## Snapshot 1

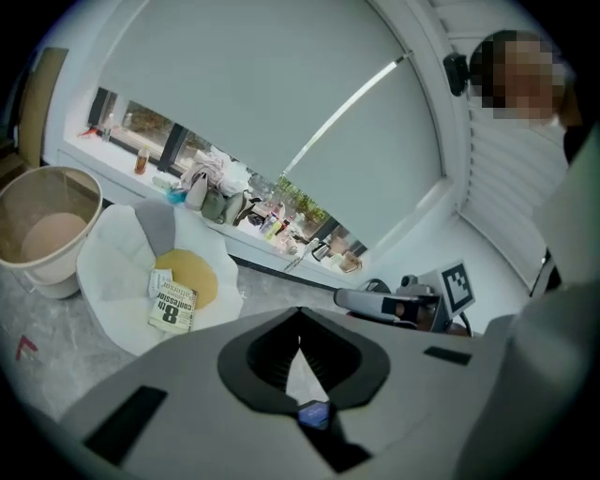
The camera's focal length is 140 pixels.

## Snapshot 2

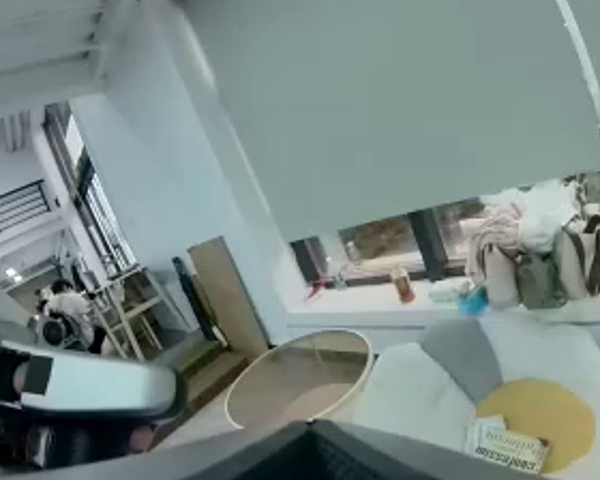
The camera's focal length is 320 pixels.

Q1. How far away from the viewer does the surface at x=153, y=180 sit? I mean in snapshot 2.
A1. 253.3 cm or so.

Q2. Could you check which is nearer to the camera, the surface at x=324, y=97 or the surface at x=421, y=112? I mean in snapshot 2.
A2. The surface at x=421, y=112 is the nearer one.

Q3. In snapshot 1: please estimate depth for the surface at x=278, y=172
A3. That's 101.6 cm.

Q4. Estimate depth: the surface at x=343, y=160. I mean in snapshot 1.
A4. Roughly 107.0 cm from the viewpoint.

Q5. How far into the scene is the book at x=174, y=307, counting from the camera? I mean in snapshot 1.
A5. It's 44.4 cm away.

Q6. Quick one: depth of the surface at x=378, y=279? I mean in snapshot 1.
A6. Roughly 237.7 cm from the viewpoint.

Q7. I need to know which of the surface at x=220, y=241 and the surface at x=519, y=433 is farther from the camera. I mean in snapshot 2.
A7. The surface at x=220, y=241, by depth.

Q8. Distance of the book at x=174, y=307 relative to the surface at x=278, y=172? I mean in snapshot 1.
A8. Best guess: 105.2 cm.

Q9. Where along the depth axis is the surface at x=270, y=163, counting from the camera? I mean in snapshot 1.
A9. Estimated at 96.2 cm.

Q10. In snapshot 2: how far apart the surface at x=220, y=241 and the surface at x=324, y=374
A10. ~118.6 cm

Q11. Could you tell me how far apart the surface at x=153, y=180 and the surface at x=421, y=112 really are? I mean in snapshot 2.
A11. Straight line: 213.4 cm.

